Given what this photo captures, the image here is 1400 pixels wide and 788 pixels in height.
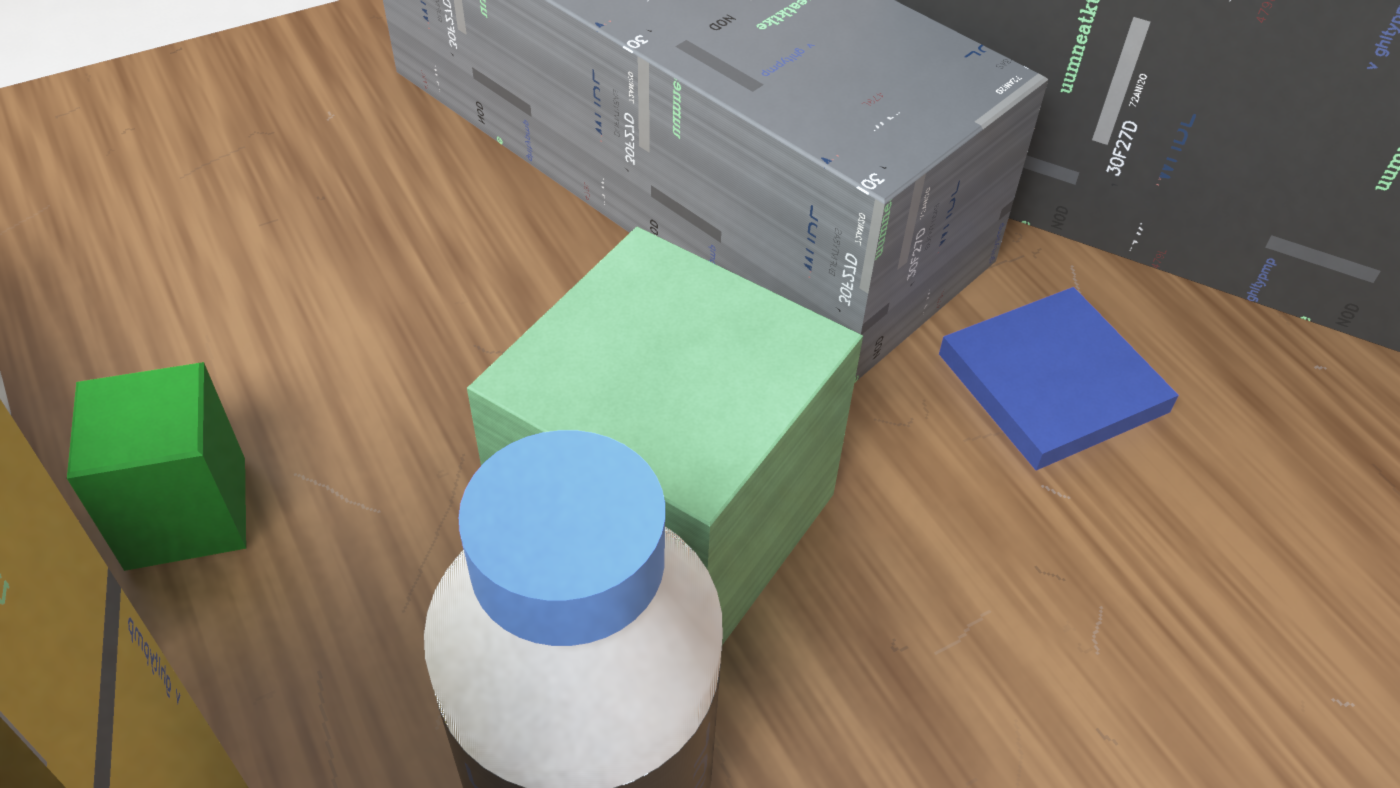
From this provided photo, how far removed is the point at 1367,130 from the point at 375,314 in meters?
0.268

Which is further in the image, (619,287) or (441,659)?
(619,287)

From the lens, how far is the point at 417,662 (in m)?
0.283

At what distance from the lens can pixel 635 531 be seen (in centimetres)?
17.8

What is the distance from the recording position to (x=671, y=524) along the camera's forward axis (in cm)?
24.4

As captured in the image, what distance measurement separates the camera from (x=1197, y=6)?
12.25 inches

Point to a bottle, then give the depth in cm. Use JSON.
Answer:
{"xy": [574, 626], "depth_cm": 17.7}

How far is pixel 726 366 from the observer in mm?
262

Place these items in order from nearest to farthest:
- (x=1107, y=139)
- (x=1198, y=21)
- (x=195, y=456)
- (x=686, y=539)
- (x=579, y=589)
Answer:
(x=579, y=589)
(x=686, y=539)
(x=195, y=456)
(x=1198, y=21)
(x=1107, y=139)

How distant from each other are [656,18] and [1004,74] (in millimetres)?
94

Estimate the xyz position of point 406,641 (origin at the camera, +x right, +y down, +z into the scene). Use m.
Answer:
(-0.068, 0.057, 0.286)

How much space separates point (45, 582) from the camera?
0.144 metres

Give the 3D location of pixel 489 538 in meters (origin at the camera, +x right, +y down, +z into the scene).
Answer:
(-0.030, 0.021, 0.177)

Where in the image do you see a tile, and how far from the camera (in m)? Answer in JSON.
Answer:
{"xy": [1056, 377], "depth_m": 0.334}

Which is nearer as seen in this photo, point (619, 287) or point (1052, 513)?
point (619, 287)

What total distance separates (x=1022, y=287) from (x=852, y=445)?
8.2cm

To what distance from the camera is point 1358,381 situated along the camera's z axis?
1.133 feet

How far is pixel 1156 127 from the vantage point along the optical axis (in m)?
0.339

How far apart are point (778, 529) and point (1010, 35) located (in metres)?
0.158
